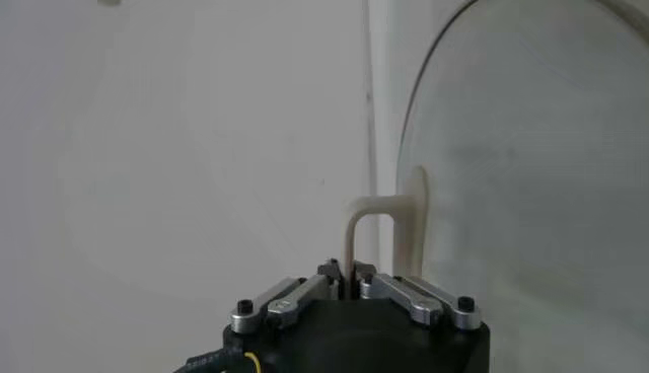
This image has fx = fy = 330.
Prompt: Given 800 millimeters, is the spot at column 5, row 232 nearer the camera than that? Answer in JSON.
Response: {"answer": true}

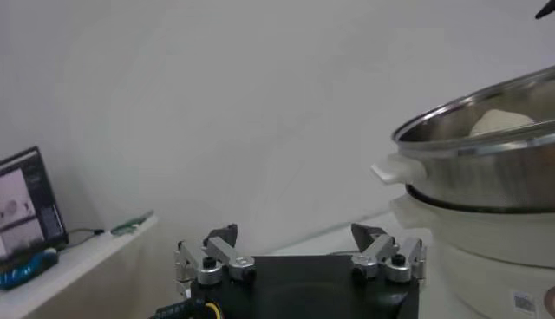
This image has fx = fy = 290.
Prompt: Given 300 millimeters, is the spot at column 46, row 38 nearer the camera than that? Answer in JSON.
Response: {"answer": false}

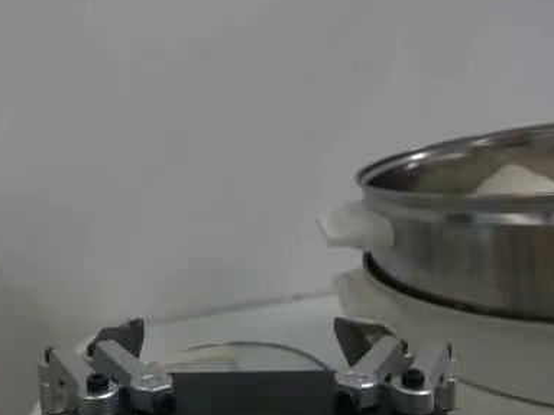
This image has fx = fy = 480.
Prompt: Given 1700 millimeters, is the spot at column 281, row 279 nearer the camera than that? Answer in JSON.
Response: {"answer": true}

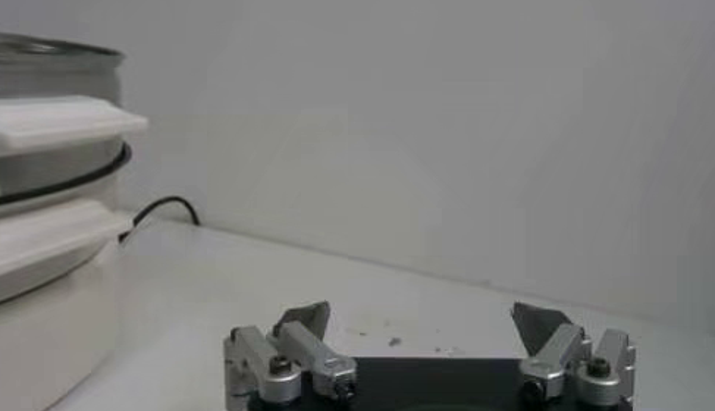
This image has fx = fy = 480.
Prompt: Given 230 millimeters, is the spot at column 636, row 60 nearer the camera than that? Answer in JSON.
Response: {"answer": false}

